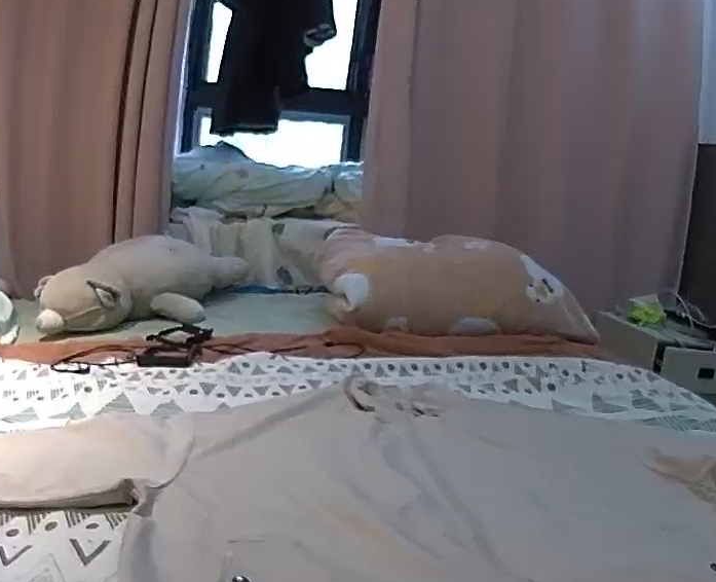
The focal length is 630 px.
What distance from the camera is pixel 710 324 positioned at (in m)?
2.08

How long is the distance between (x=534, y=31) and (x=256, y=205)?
113.0cm

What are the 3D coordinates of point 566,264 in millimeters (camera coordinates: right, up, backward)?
(725, 114, -2154)

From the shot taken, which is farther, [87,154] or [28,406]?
[87,154]

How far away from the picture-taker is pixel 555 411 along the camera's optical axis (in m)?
1.02

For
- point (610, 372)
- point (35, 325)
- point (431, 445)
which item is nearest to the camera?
point (431, 445)

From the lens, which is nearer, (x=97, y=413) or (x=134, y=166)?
(x=97, y=413)

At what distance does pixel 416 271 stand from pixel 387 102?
2.392 feet

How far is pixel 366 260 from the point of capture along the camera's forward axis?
60.72 inches

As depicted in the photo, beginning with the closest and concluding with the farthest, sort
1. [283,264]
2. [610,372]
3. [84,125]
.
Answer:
[610,372] → [84,125] → [283,264]

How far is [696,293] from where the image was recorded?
2211 millimetres

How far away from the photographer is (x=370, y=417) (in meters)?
0.91

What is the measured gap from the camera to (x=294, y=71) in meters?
2.38

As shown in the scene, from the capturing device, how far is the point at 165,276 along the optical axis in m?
1.58

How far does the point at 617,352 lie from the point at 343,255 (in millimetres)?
1040

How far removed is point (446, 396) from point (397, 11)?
4.637ft

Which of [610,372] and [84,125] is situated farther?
[84,125]

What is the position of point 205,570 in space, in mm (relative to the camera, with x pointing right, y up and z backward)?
(-135, -232, -493)

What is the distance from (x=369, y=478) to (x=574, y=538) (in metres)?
0.24

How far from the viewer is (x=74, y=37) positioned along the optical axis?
1.74 metres

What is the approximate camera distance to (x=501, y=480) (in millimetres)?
728

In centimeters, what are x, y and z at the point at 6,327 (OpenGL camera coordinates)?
(-85.8, -3.9, -138.6)

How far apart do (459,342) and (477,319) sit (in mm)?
121
